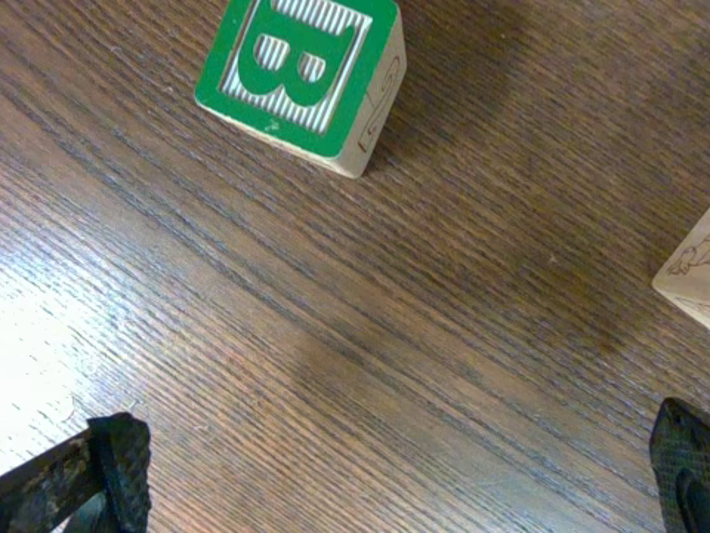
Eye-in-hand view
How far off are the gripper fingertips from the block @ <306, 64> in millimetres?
74
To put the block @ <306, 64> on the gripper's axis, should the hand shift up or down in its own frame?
up
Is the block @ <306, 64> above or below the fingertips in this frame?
above
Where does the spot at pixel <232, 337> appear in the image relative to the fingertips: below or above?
above
